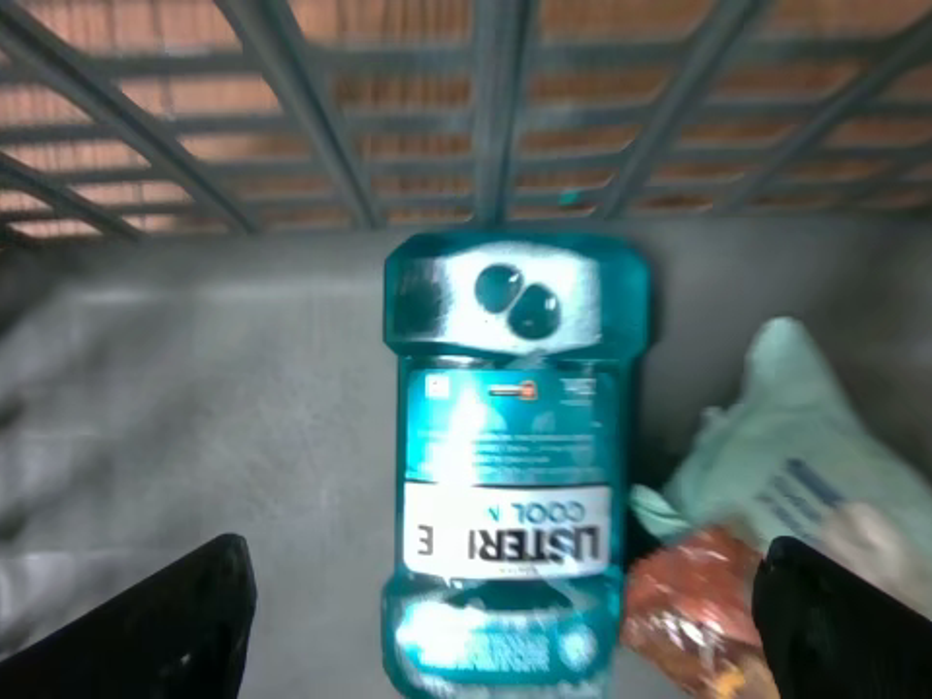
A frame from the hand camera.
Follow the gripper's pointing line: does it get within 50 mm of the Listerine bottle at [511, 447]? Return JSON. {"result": true}
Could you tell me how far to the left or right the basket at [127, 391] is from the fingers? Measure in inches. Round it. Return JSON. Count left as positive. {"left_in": 5}
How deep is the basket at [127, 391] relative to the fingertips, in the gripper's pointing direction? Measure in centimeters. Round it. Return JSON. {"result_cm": 11}
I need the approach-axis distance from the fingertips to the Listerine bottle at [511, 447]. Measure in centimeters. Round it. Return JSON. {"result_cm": 7}
